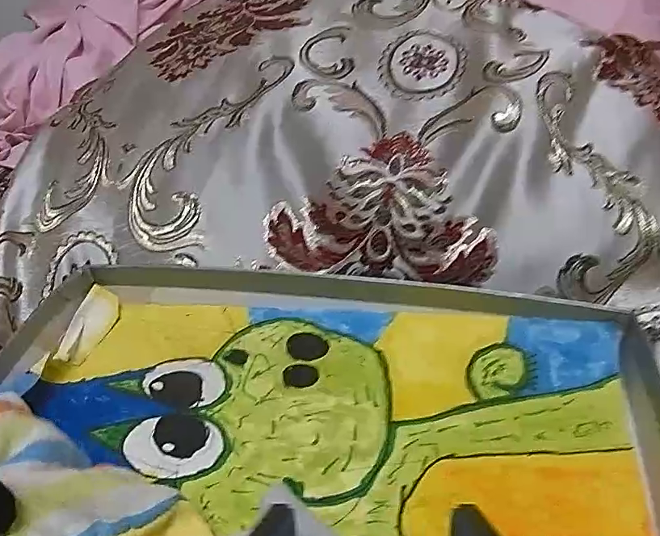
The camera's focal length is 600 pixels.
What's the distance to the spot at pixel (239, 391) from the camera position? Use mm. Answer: Somewhere near 320 mm.
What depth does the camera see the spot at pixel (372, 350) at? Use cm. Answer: About 33.8 cm from the camera.
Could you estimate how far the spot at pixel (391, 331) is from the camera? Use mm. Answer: Close to 347 mm.
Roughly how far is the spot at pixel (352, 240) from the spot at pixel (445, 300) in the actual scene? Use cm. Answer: Close to 7.9 cm.
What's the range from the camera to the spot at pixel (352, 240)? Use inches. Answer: Looks like 15.5 in.
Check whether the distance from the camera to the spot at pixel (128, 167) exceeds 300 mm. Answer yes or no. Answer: Yes
